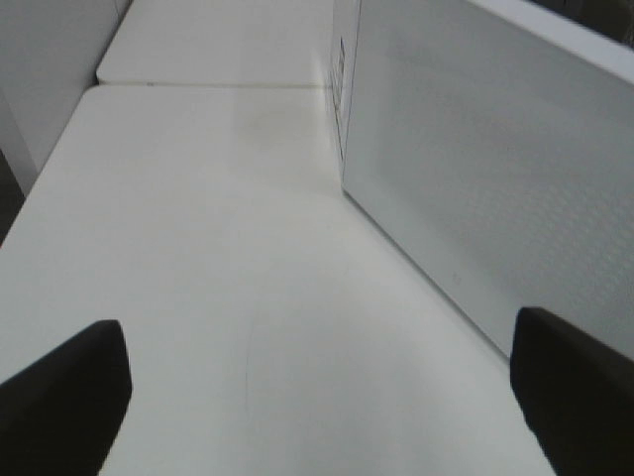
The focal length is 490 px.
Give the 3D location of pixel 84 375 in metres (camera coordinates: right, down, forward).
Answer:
(-0.047, 0.032, 0.100)

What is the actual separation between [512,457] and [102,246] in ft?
1.353

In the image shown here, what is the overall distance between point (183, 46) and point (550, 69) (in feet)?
2.140

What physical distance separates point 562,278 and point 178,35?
721mm

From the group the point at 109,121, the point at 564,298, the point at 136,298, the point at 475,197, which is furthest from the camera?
the point at 109,121

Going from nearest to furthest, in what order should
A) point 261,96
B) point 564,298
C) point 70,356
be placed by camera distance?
point 70,356 < point 564,298 < point 261,96

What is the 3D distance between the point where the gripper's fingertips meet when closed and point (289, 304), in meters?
0.339

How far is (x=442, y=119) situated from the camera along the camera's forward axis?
38.0 centimetres

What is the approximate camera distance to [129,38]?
2.655 ft

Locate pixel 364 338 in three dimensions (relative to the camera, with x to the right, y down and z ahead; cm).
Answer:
(4.3, 10.8, 43.3)

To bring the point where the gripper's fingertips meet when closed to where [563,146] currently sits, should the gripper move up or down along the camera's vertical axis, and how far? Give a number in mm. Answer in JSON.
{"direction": "up", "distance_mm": 74}

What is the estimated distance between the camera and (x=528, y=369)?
0.368 ft

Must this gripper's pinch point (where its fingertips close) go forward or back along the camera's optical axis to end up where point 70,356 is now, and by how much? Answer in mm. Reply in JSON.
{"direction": "back", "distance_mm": 24}

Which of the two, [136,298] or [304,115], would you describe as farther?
[304,115]

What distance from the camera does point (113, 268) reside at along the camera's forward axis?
478mm

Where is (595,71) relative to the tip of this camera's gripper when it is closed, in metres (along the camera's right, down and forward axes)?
(0.151, -0.109, 0.144)

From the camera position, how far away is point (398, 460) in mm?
362

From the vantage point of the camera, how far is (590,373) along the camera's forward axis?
9.0 centimetres

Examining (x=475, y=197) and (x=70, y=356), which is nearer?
(x=70, y=356)

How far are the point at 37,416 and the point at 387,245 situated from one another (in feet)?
1.467

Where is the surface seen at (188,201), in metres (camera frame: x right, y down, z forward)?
(-0.142, -0.016, 0.549)

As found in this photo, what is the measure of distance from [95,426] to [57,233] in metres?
0.460

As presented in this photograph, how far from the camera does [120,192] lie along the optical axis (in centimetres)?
55.4

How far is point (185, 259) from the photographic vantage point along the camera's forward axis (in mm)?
490

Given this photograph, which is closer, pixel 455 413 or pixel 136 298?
pixel 455 413

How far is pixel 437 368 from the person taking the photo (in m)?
0.416

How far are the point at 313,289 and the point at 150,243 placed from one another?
17.6cm
